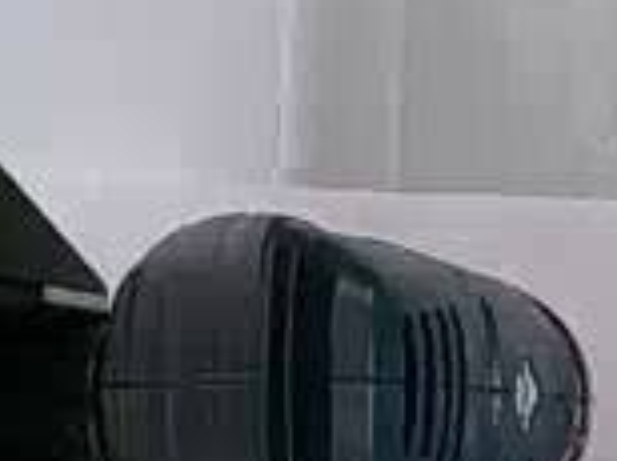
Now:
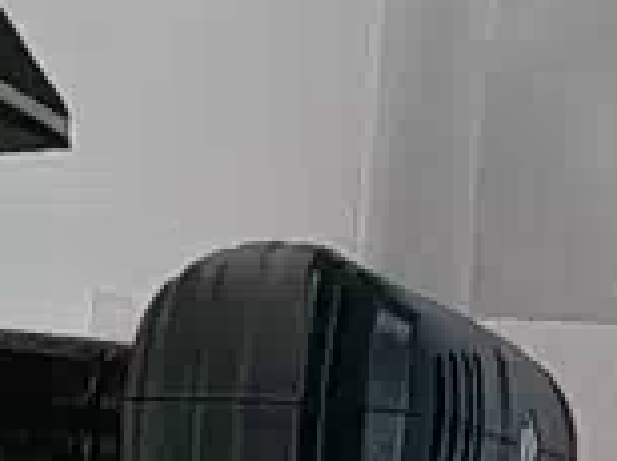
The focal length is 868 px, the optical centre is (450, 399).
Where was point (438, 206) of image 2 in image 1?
[363, 80]
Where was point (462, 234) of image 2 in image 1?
[389, 109]
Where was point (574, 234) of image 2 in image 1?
[501, 106]
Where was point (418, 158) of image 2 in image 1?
[341, 30]
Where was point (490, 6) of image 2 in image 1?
out of view
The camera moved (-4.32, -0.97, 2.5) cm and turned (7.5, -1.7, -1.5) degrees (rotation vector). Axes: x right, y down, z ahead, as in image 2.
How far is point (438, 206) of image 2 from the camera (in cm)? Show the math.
In image 1: (363, 80)
Lens distortion: small
Without the rotation = (363, 80) rotated by (-7.5, 1.7, 1.5) degrees = (398, 203)
Disparity in x = 398 - 438 = -40 px
Pixels from centre = 398 - 450 = -52 px
Depth = (focal length × move right - pixels from centre × move ahead) / disparity = (868 × (-4.32) - (-52) × 2.5) / (-40) = (-3749.76 - (-130)) / (-40) = -3619.76 / (-40) = 90.5 cm
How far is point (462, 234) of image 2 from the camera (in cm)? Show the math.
In image 1: (389, 109)
Lens distortion: small
Without the rotation = (389, 109) rotated by (-7.5, 1.7, 1.5) degrees = (422, 230)
Disparity in x = 422 - 462 = -40 px
Pixels from centre = 422 - 450 = -28 px
Depth = (focal length × move right - pixels from centre × move ahead) / disparity = (868 × (-4.32) - (-28) × 2.5) / (-40) = (-3749.76 - (-70)) / (-40) = -3679.76 / (-40) = 92.0 cm
